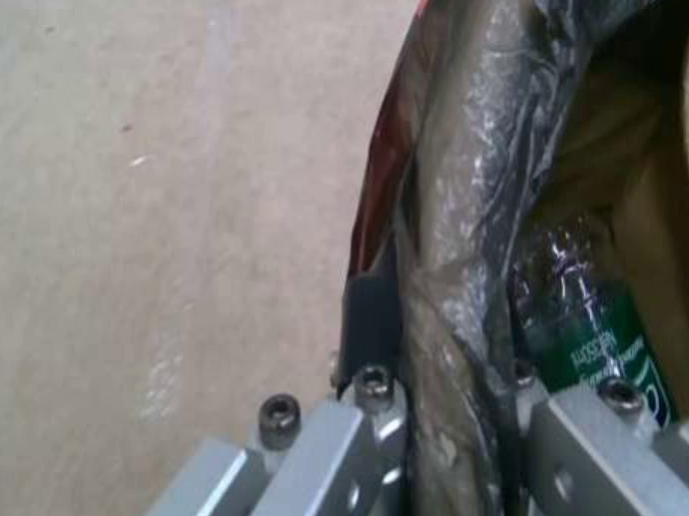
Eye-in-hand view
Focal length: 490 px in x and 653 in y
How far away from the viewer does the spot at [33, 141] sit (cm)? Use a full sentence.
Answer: The range from the camera to the spot at [33, 141] is 69 cm.
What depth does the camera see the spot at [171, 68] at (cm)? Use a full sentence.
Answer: From the lens, the spot at [171, 68] is about 74 cm away.
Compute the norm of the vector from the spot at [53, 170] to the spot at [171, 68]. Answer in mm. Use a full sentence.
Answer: The Euclidean distance from the spot at [53, 170] to the spot at [171, 68] measures 196 mm.
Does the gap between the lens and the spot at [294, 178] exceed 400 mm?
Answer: Yes.
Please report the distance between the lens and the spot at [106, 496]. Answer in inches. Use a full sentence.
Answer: The distance from the camera to the spot at [106, 496] is 18 in.
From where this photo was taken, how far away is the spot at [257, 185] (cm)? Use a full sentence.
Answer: The spot at [257, 185] appears at a camera distance of 62 cm.
